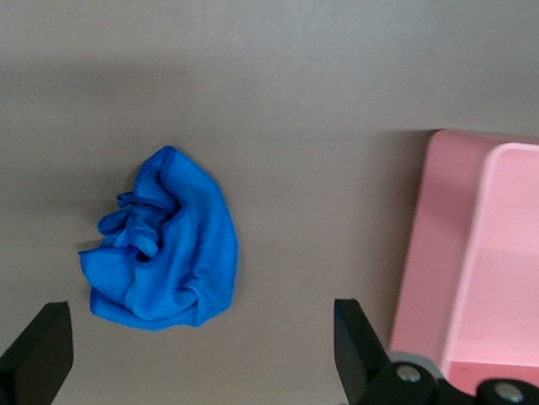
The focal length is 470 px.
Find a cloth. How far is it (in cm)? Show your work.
Position in the image: (160, 272)
Edge pixels: (121, 324), (219, 187)
Span in the image = √((219 − 121)² + (324 − 187)²) = 168 px
Real span ≈ 14.1 cm
Depth = focal length × real span / span in the image = 470 × 14.1 / 168 = 39.4 cm
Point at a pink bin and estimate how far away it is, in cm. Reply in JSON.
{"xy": [509, 284], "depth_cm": 42.8}
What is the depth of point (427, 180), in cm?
39.1
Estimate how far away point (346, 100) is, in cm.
38.7
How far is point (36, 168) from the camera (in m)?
0.389
